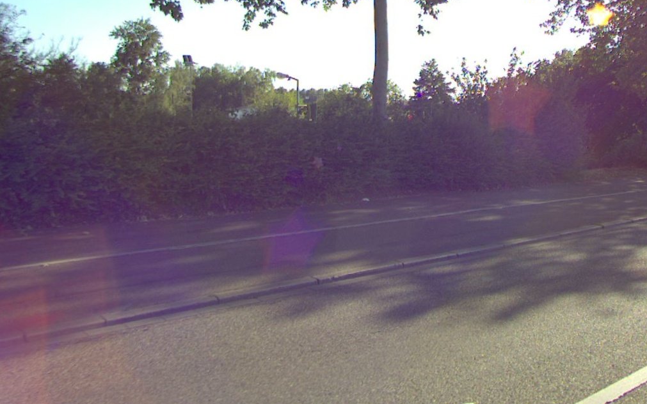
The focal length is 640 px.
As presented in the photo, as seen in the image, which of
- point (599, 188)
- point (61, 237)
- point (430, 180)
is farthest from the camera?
point (599, 188)

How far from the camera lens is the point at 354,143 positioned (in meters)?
12.1

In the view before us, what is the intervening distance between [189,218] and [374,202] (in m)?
3.55

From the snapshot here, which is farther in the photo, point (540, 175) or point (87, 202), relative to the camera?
point (540, 175)

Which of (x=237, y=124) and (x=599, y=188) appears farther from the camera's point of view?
(x=599, y=188)

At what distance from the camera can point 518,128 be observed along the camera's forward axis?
624 inches

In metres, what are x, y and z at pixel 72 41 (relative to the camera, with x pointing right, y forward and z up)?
(-4.12, 10.51, 2.56)

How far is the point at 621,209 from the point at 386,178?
4400 mm

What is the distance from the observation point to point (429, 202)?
11699 millimetres

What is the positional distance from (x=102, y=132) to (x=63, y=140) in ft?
1.76

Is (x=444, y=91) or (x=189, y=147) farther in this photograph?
(x=444, y=91)

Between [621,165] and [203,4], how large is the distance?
16.0 metres

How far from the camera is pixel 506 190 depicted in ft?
46.9

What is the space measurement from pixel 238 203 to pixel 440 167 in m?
5.02

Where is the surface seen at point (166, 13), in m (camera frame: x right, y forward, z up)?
(-2.97, 11.91, 3.44)

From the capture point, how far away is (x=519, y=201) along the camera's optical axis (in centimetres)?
1232

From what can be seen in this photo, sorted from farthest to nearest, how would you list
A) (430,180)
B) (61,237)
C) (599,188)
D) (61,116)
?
1. (599,188)
2. (430,180)
3. (61,116)
4. (61,237)

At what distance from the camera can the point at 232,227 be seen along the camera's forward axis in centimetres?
901

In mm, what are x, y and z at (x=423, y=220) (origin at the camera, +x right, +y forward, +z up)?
(1571, 9882, -269)

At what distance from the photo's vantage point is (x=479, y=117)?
52.6ft

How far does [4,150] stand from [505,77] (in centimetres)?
1273

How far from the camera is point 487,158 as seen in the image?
47.2 feet

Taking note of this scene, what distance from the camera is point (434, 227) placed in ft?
30.6
